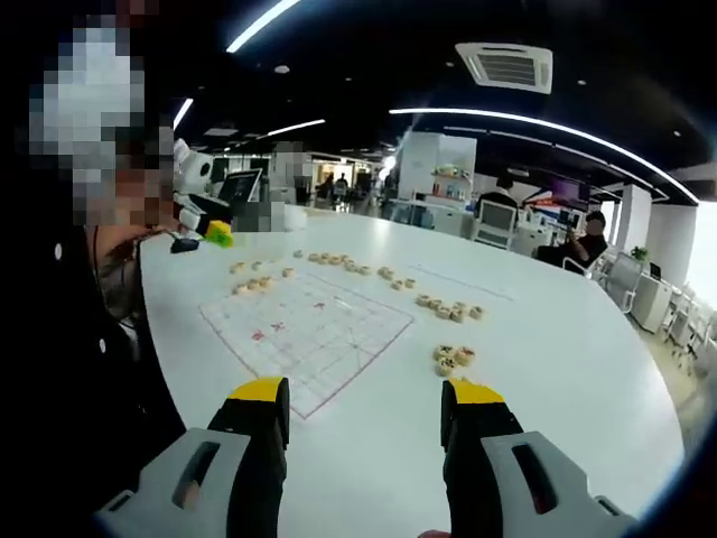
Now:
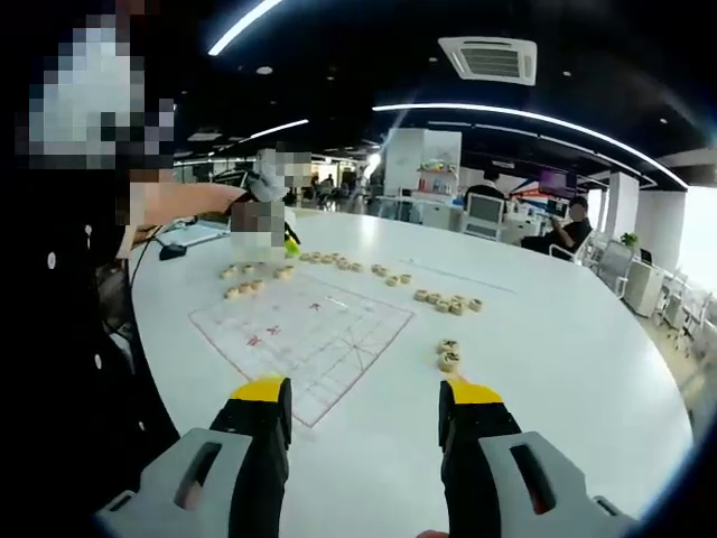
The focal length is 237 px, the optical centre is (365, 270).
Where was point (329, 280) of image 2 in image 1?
[336, 281]
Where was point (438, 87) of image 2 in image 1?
[454, 93]
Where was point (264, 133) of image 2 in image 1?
[281, 131]
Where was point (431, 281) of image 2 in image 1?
[435, 287]
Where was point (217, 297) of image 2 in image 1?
[227, 292]
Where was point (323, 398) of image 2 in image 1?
[319, 393]
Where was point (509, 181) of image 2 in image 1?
[522, 189]
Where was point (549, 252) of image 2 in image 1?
[562, 265]
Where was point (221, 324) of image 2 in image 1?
[228, 318]
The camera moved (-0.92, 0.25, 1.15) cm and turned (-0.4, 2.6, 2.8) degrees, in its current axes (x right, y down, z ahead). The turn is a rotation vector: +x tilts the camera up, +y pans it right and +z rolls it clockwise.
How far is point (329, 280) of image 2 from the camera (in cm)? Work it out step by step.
Match in image 1: (336, 281)
Lens distortion: small
Without the rotation = (336, 281) rotated by (0.4, -2.6, -2.8) degrees = (326, 281)
Disparity in x = 326 - 329 = -3 px, too small to triangulate
Depth ≈ 46.7 cm
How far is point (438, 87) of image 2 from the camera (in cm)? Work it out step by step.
Match in image 1: (454, 93)
Lens distortion: too large to triangulate
Depth ≈ 269.5 cm
